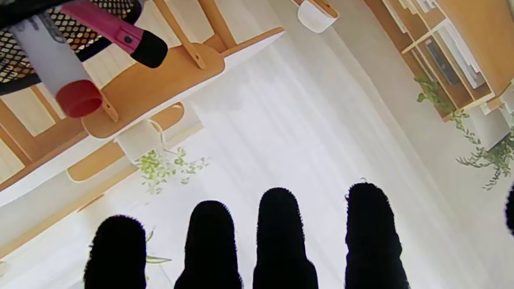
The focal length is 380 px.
> how wide would u say the red cap is
[cm]
around 1.3 centimetres
> Tell me the distance between the camera and the red cap. [cm]
around 12.9 centimetres
> Along the viewing direction, how far away is the pink marker at pixel column 134, row 39 in cm?
around 19.0 centimetres
